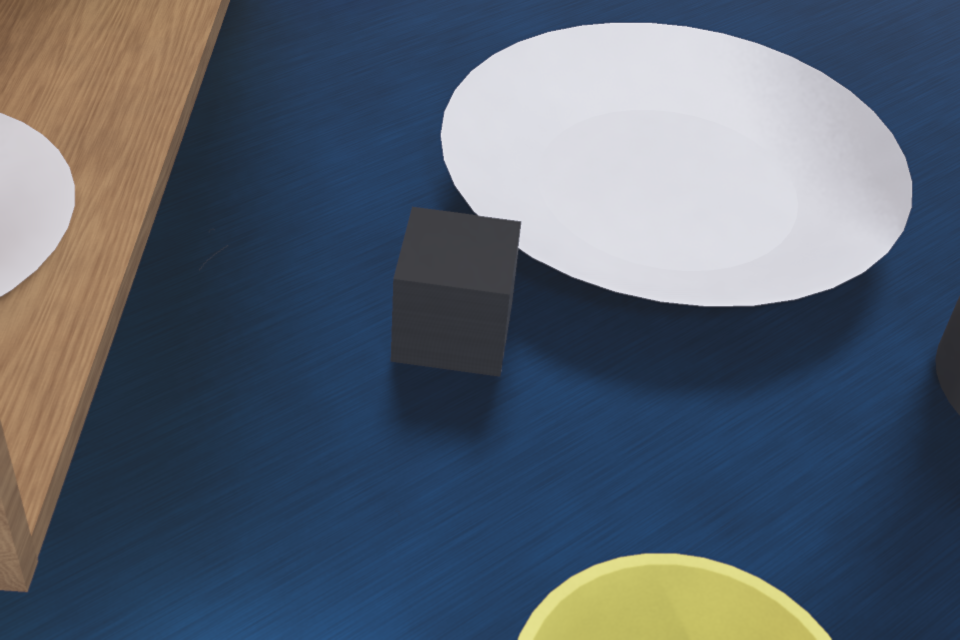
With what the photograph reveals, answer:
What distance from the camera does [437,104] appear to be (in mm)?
608

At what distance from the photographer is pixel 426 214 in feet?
1.591

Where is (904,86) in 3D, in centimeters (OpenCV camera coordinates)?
(20.7, -11.4, 64.6)

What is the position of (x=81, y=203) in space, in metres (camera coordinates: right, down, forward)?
(-0.156, -0.046, 0.521)

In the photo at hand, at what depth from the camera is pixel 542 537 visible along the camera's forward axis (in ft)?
1.419

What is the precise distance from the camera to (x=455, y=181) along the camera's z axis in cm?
52.7

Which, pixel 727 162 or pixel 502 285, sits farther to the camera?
pixel 727 162

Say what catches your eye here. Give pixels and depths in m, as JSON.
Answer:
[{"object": "plate", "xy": [677, 164], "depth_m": 0.580}]

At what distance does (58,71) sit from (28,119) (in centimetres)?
3.7

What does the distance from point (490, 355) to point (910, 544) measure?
157mm

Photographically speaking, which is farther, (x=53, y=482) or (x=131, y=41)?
(x=131, y=41)

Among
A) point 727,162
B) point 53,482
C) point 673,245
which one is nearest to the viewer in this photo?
point 53,482

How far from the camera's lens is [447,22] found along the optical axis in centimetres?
66.0

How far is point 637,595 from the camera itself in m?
0.315

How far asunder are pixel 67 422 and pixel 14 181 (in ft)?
0.399

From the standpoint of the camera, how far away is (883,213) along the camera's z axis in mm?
538

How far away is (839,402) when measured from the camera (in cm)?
48.7

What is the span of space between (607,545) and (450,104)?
0.219 metres
